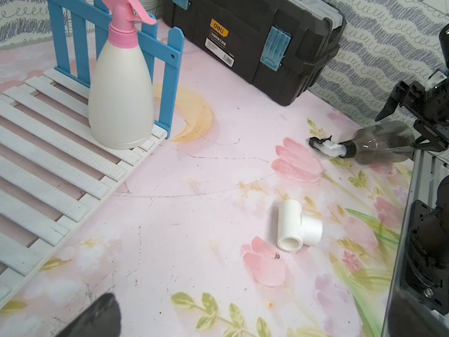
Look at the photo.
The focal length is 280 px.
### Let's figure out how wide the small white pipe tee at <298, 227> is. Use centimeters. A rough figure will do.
Roughly 6 cm.

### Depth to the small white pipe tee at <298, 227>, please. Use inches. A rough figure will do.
Roughly 15 in.

